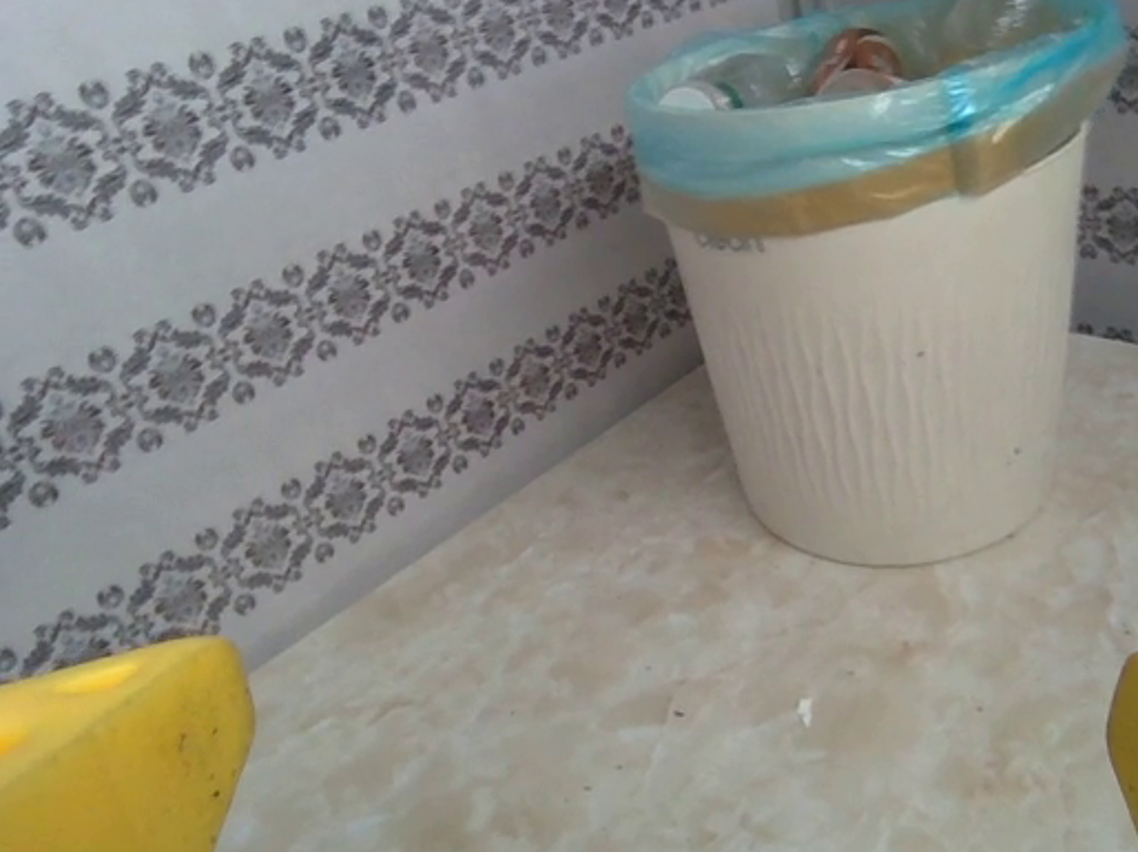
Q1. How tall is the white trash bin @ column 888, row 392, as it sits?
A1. approximately 22.5 cm

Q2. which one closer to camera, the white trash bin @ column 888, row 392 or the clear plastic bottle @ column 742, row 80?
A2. the white trash bin

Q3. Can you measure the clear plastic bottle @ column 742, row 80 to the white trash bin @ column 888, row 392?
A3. approximately 26.3 cm

